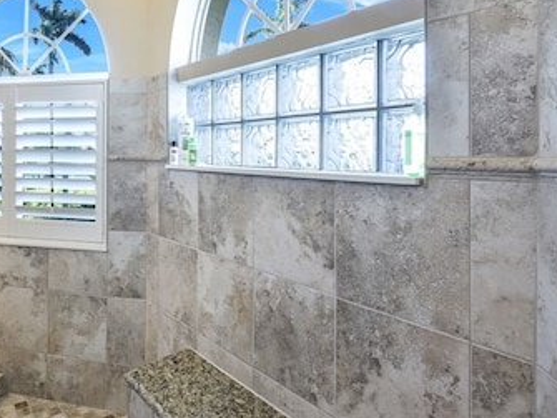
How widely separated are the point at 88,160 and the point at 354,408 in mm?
1613

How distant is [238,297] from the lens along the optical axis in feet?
5.40

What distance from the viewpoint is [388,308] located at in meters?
1.21

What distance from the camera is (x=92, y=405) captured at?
2.24m

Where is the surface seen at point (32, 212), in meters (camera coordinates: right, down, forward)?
(-1.32, 0.02, 2.17)

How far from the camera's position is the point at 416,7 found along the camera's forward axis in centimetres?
110

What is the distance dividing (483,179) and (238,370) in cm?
106

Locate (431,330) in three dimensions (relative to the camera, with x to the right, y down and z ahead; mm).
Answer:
(323, 264, 1148)

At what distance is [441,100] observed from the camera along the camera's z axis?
1082 millimetres

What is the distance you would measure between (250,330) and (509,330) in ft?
2.65

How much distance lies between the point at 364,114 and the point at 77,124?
1495 mm

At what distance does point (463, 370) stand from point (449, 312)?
120 millimetres

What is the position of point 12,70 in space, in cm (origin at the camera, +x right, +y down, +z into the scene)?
(-150, -78, 219)

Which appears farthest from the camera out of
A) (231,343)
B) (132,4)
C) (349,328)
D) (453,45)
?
(132,4)

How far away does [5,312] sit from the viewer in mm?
2195

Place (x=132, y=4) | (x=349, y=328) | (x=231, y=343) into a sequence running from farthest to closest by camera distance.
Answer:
1. (x=132, y=4)
2. (x=231, y=343)
3. (x=349, y=328)

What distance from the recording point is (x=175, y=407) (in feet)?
4.83

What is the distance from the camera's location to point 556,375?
38.5 inches

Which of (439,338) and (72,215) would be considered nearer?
(439,338)

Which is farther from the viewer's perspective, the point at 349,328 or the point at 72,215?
the point at 72,215

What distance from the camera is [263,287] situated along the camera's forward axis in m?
1.54

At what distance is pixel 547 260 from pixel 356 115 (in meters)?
0.61

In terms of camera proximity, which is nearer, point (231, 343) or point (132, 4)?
point (231, 343)
